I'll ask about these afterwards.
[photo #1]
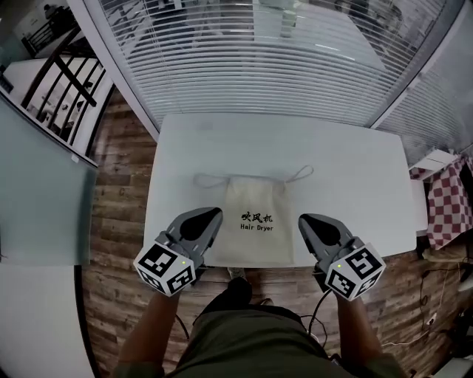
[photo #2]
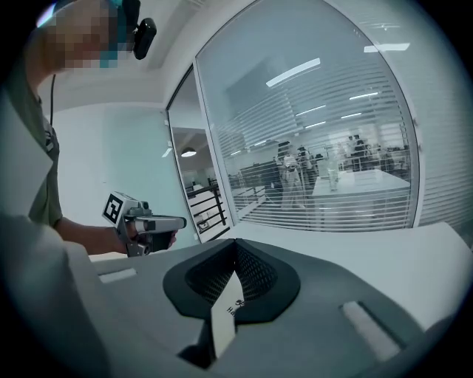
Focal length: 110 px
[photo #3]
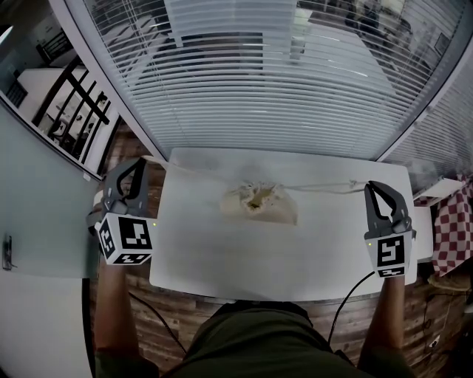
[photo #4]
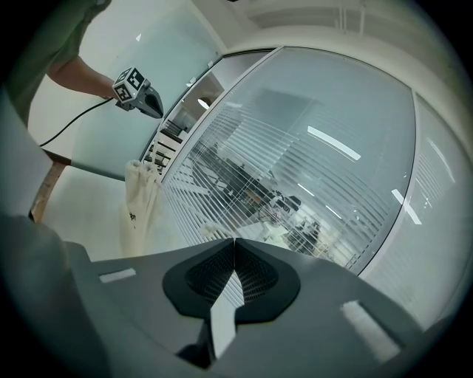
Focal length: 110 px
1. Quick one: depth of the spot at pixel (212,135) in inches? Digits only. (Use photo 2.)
29.1
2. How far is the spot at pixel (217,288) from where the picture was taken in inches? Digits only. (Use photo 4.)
3.0
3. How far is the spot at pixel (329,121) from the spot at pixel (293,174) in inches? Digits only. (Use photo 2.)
10.5
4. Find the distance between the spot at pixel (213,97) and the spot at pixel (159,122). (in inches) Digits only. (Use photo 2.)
42.0
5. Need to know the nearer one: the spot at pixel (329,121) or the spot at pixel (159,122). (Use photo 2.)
spot at pixel (329,121)
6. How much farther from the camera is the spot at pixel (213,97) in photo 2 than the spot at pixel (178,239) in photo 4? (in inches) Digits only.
9.1
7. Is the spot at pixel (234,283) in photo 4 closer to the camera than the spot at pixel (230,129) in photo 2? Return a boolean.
True
